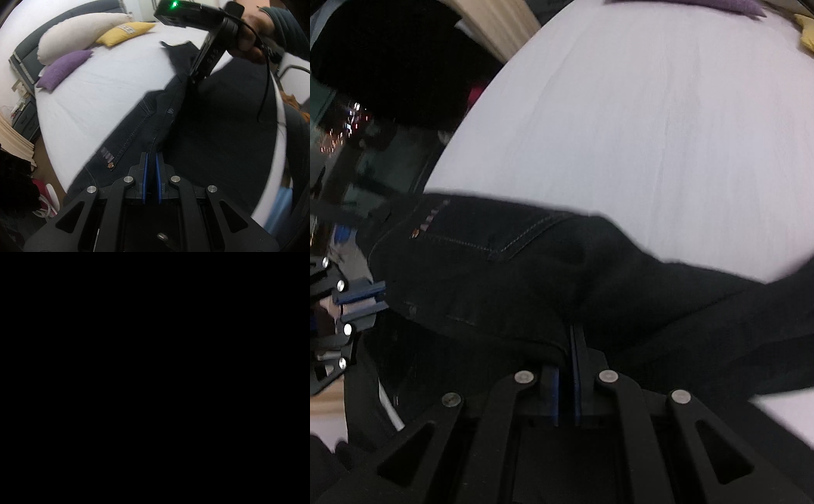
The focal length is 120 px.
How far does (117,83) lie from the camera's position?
406 mm

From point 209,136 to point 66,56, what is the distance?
38.85 inches

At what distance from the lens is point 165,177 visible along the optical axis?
0.081 meters

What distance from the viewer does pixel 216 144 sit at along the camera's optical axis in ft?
0.625

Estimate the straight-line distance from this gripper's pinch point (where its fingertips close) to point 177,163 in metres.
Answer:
0.082

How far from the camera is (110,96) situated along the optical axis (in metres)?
0.370

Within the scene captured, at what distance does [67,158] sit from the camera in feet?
0.861

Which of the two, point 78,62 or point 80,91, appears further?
point 78,62

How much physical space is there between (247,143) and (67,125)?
1.633 feet

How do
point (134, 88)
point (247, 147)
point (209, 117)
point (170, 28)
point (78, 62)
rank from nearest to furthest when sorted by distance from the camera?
point (247, 147) < point (209, 117) < point (134, 88) < point (78, 62) < point (170, 28)

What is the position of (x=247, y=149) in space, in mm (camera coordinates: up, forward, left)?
(-43, 159, -167)

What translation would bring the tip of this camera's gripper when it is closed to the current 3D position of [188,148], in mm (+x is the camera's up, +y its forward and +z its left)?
(-7, 77, -65)

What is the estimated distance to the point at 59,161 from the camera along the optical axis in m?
0.262

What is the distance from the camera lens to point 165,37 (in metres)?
0.670

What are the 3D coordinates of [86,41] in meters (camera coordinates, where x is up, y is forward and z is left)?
(0.827, 0.827, 0.649)

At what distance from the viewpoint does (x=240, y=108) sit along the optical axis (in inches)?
8.15

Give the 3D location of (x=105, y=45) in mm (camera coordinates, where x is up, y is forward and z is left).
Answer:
(703, 830, 410)

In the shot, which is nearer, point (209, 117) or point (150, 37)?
point (209, 117)

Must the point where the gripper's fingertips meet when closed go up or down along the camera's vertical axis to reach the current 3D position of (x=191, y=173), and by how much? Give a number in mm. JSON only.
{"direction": "down", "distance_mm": 43}

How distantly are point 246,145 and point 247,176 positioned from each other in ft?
0.189

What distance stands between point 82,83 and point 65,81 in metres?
0.245

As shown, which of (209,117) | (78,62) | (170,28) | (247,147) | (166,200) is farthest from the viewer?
(170,28)

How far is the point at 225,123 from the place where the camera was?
207mm

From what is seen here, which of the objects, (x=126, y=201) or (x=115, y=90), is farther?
(x=115, y=90)

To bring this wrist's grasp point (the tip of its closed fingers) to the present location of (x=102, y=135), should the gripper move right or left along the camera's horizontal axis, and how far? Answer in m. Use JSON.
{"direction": "left", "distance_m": 0.125}

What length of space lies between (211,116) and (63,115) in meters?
0.490

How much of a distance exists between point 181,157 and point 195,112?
0.348 ft
